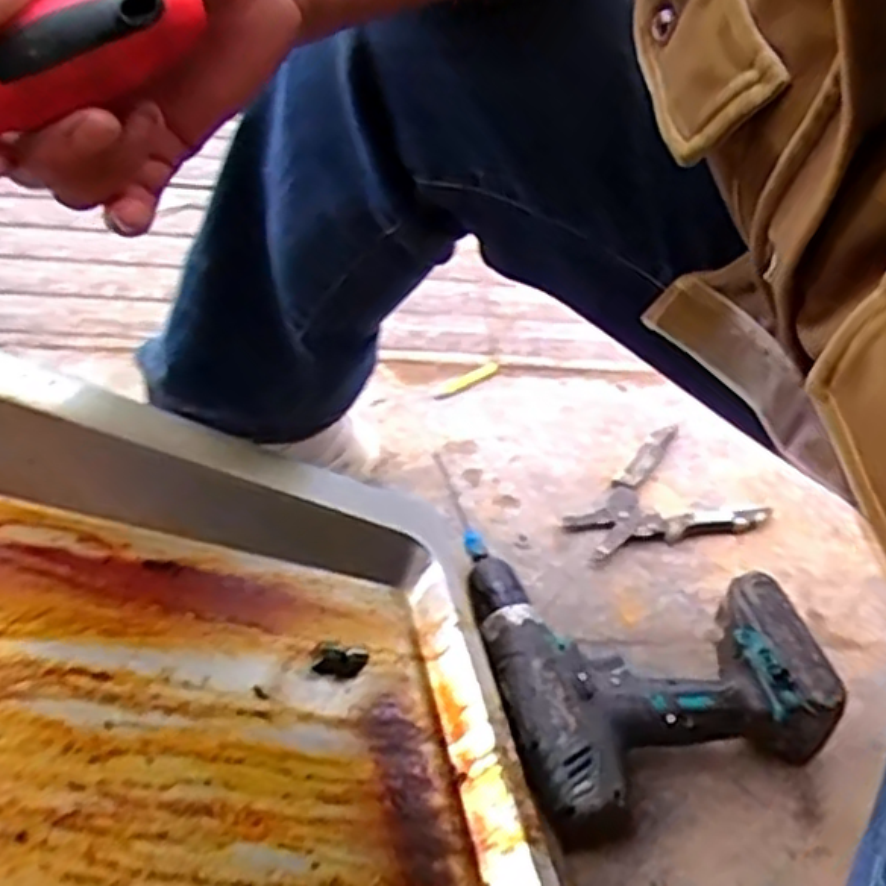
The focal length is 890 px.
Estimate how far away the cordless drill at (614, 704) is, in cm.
63.3
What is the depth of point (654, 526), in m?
0.747
